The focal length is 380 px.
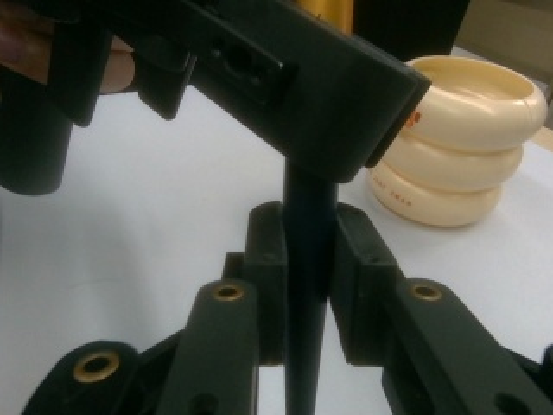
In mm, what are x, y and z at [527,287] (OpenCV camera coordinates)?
(163, 52, 245)

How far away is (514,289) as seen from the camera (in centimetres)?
24.3

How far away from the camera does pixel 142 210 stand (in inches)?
10.94

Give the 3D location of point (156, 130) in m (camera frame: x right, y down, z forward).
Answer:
(-0.118, -0.075, 0.366)

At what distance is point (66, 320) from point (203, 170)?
159 mm

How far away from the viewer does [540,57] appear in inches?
51.54

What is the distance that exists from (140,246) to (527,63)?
156.7 centimetres

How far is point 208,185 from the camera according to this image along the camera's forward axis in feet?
1.002

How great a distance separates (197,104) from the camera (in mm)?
414

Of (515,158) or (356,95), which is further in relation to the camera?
(515,158)

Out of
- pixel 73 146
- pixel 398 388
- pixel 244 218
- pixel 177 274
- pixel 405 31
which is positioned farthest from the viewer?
pixel 405 31

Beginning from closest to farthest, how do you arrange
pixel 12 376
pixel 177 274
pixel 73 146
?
1. pixel 12 376
2. pixel 177 274
3. pixel 73 146

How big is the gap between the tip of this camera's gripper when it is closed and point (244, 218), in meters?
0.169

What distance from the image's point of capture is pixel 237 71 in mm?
79

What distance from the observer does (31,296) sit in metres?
0.216

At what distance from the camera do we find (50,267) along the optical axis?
23.3cm

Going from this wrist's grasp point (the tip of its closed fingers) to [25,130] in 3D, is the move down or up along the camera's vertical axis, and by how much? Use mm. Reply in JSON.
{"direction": "up", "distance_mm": 42}

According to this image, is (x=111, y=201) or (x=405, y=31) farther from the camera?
(x=405, y=31)

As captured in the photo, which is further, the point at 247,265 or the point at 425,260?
the point at 425,260

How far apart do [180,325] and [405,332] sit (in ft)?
0.557

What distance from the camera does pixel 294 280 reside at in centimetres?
9.1

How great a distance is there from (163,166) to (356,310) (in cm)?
27.6

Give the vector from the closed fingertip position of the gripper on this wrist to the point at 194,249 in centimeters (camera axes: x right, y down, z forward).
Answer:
(-6.2, 2.2, 13.9)

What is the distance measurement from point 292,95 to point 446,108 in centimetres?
18.3

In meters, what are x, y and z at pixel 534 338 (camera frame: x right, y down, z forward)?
(0.148, 0.075, 0.217)

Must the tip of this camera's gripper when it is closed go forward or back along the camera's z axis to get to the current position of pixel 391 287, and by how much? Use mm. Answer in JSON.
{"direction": "back", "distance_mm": 41}
